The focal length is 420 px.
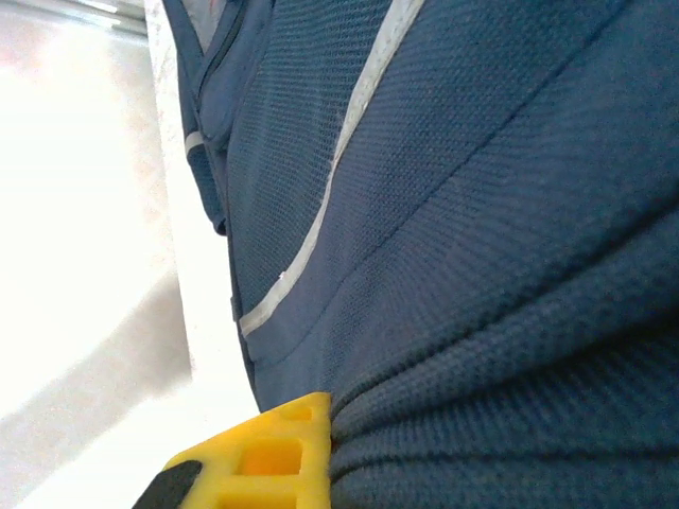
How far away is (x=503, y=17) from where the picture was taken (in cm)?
7.8

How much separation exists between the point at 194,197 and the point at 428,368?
449 millimetres

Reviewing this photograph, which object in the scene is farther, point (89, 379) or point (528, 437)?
point (89, 379)

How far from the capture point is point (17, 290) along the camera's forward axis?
0.48 meters

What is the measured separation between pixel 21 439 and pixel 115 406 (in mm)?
97

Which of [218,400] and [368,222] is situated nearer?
[368,222]

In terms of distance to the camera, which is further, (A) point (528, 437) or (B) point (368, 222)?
(B) point (368, 222)

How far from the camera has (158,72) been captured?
20.69 inches

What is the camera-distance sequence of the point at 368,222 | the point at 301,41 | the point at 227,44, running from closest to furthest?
the point at 368,222
the point at 301,41
the point at 227,44

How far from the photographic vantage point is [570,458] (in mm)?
47

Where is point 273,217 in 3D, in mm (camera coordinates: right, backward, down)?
(-29, -184, -18)

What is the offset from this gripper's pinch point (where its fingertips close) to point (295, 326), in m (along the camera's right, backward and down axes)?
(-0.019, -0.083, -0.007)

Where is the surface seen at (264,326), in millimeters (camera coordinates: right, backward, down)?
(-36, -203, 33)

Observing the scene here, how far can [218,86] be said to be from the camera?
0.752 ft

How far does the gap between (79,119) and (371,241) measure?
0.59 metres

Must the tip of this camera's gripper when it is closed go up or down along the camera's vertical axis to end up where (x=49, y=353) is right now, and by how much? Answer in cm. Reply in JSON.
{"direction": "down", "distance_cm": 7.9}

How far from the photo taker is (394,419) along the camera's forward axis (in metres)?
0.07

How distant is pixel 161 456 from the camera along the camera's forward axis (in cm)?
56.5

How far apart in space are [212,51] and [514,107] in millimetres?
209

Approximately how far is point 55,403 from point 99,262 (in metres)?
0.18

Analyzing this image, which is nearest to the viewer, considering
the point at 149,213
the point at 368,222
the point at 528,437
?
the point at 528,437

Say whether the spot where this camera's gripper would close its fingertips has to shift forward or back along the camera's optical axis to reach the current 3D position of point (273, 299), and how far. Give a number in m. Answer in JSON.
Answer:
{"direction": "forward", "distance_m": 0.100}

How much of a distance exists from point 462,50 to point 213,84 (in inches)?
7.35

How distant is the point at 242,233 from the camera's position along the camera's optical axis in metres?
0.21

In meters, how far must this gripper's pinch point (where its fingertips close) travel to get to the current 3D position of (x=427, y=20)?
0.09

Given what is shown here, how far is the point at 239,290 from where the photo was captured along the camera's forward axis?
0.726 feet

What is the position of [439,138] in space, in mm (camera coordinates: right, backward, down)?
(22, -92, -26)
